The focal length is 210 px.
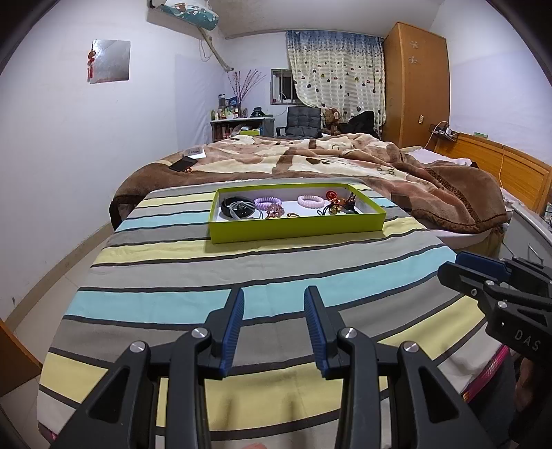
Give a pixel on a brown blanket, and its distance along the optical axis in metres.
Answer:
(310,162), 0.960 metres

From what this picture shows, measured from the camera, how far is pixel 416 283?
217 mm

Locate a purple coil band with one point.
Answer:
[267,200]

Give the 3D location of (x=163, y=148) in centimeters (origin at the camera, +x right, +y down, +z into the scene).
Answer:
(-104.6, -84.9, 171.4)

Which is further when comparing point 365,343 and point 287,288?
point 287,288

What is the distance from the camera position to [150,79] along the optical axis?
4.112 ft

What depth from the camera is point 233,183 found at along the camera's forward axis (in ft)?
1.694

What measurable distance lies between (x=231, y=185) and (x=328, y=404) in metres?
0.485

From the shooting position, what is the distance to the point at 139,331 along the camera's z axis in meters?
0.161

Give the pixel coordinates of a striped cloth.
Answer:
(241, 276)

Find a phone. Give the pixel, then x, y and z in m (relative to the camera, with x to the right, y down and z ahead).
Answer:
(183, 164), at (-0.428, -0.349, 0.909)

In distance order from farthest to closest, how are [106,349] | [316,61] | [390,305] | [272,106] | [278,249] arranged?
[272,106]
[316,61]
[278,249]
[390,305]
[106,349]

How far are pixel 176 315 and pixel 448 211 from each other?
0.840m

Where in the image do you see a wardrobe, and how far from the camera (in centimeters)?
(414, 86), 128.8 centimeters

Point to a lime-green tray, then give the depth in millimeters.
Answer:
(296, 229), 300 millimeters

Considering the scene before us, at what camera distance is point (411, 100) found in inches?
54.22

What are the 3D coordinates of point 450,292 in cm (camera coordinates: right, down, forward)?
(22.7, 7.0, 19.3)

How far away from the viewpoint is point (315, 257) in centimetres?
26.8

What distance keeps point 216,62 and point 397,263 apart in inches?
123.90

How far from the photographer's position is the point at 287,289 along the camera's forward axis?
0.726 feet

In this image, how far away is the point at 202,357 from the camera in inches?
2.61

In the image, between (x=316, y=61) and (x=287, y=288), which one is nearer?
(x=287, y=288)

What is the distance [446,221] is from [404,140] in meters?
1.540
